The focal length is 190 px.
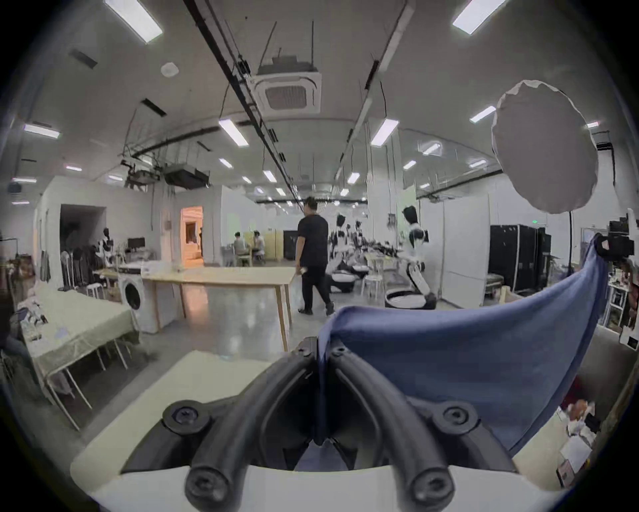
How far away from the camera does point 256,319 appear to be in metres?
2.564

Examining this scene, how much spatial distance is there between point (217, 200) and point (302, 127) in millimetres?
4039

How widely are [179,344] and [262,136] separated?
4590 millimetres

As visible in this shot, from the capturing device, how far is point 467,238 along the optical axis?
2346mm

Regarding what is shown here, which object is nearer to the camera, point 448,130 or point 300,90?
point 300,90

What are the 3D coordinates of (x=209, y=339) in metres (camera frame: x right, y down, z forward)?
(-1.303, 0.976, 1.847)

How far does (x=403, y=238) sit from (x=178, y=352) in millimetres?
3078

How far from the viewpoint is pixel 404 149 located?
254.62 inches

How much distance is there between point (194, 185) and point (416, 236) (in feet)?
23.770

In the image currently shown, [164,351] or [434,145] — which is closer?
[164,351]

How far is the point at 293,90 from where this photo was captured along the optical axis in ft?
6.721

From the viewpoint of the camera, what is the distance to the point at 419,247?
217.6 cm

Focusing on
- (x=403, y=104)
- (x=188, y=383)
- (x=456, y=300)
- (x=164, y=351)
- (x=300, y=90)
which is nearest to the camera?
(x=188, y=383)

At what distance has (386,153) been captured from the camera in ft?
17.599

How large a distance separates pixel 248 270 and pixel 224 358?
133.3 centimetres

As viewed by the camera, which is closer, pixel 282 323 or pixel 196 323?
pixel 282 323

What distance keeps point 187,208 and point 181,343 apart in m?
6.452

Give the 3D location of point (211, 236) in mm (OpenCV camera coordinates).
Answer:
(-3980, -746, 6185)

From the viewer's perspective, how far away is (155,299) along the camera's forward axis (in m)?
1.667

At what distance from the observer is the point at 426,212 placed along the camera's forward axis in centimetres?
342.1

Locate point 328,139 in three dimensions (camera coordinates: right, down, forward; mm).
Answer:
(354, -4540, 6450)

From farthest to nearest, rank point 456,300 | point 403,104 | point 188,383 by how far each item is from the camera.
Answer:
point 403,104 > point 456,300 > point 188,383

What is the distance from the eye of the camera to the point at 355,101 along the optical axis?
4182mm
